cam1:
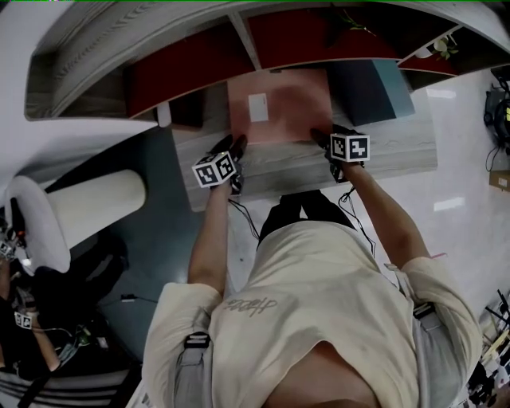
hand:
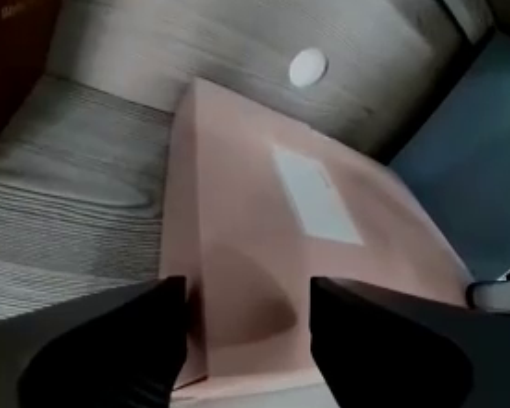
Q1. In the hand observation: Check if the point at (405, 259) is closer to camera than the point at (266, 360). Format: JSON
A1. {"answer": false}

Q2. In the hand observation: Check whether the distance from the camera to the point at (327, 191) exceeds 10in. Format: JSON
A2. {"answer": false}

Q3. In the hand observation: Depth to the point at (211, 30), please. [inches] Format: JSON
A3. {"answer_in": 9.0}

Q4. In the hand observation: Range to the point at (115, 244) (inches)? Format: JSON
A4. {"answer_in": 6.2}

